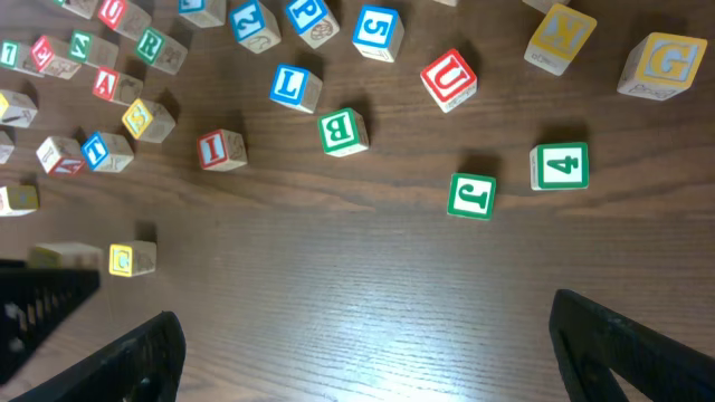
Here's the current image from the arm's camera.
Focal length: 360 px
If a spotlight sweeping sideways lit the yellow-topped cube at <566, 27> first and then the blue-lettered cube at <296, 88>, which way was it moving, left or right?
Left
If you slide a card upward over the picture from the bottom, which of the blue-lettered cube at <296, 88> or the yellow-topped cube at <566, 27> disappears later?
The yellow-topped cube
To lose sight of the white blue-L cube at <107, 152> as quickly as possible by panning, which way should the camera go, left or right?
Right
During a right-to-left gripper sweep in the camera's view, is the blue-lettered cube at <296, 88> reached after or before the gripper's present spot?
After
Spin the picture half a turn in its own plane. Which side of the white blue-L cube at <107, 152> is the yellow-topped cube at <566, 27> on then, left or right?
Left
